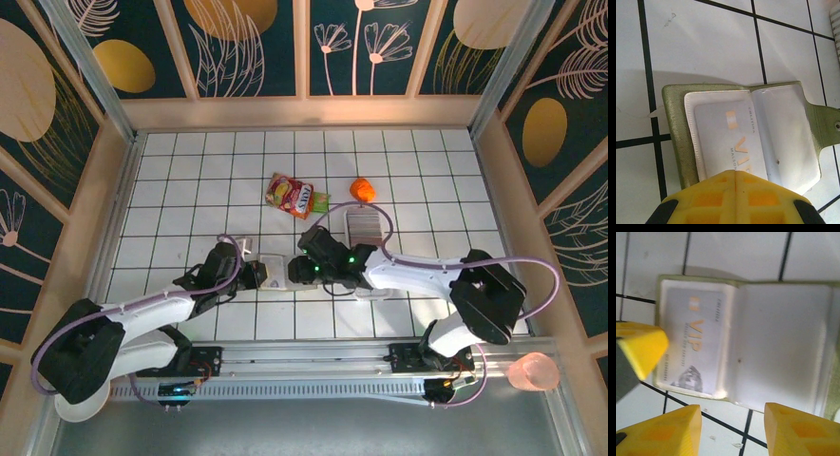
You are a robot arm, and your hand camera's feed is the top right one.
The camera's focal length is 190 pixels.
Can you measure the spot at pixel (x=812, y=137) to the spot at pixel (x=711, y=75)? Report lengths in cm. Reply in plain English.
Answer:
Around 12.0 cm.
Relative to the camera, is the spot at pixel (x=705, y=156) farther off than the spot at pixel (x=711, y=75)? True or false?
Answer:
False
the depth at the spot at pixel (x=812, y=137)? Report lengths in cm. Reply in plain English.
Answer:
18.4 cm or so.
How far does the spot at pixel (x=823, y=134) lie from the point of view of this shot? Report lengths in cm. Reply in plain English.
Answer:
About 19.5 cm.
